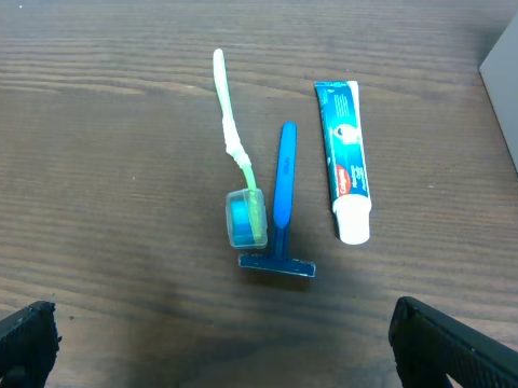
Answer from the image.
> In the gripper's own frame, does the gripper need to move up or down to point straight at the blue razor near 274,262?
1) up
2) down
2
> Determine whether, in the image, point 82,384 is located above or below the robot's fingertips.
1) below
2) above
1
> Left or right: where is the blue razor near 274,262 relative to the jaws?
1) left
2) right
2
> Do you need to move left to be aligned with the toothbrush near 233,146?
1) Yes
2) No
2
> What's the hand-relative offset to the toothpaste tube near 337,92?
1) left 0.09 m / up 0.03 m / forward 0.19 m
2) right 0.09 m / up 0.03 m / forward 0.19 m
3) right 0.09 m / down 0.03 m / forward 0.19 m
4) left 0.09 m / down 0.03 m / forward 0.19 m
2
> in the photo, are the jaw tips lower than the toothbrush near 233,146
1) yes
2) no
1
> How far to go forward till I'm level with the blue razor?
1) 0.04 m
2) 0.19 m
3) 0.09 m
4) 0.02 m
3
